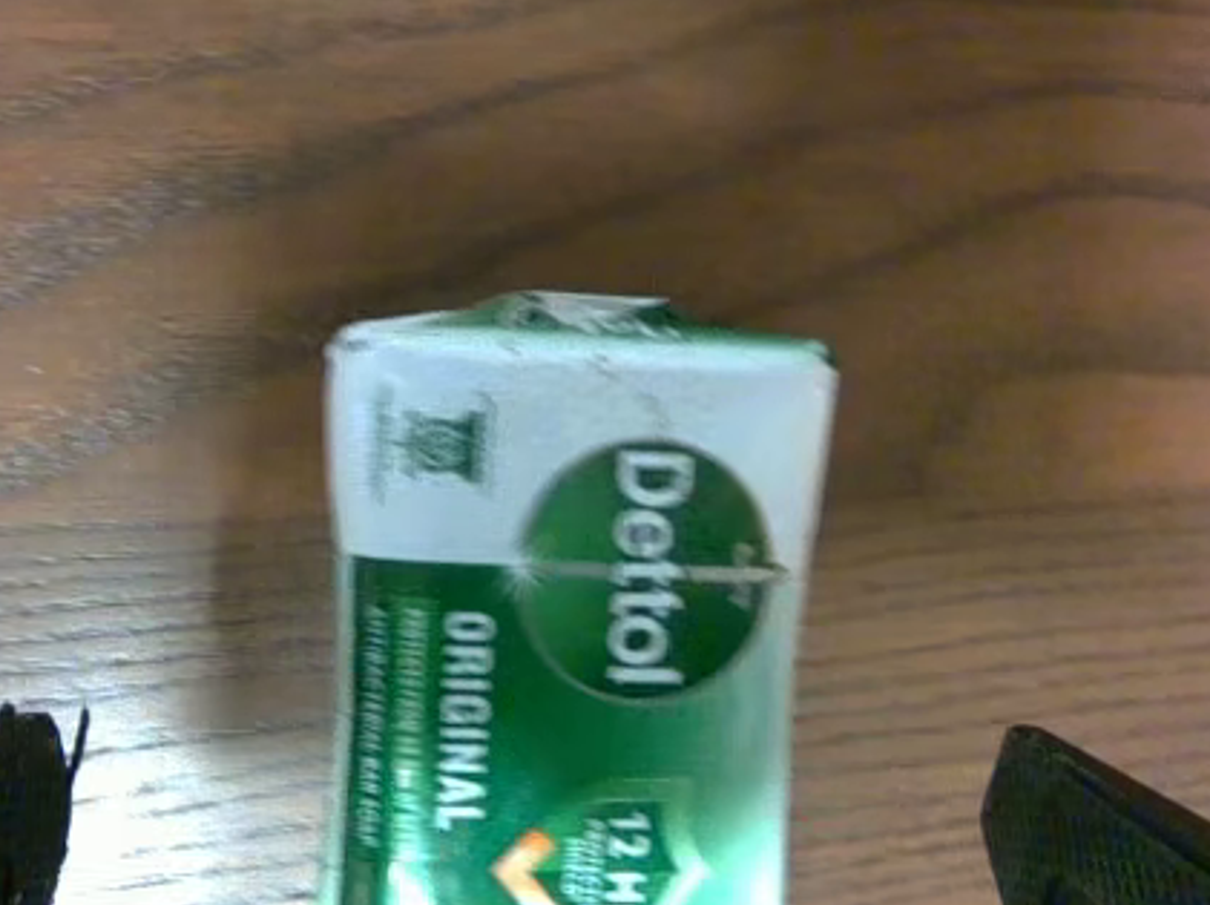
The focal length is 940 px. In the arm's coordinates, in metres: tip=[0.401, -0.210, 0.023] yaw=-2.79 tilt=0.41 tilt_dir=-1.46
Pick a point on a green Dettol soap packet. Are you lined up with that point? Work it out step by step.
Green Dettol soap packet: pixel (576, 659)
Spot straight below the gripper: (519, 791)
Error right in the image ≈ 0.005 m
Error up in the image ≈ 0.014 m
Image right, in the arm's axes = (cos(yaw), sin(yaw)) = (cos(-2.79), sin(-2.79)) = (-0.939, -0.344)
Image up, in the arm's axes = (-sin(yaw), cos(yaw)) = (0.344, -0.939)
Move = error right × image right + error up × image up = 0.005 × (-0.939, -0.344) + 0.014 × (0.344, -0.939) = (0.000, -0.015) m
Goal = tip + move = (0.401, -0.210) + (0.000, -0.015) = (0.401, -0.225) m
Length of the move = √(0.000² + (-0.015)²) = 0.015 m
Lined up (within 0.02 m)? 0.015 < 0.02, so yes
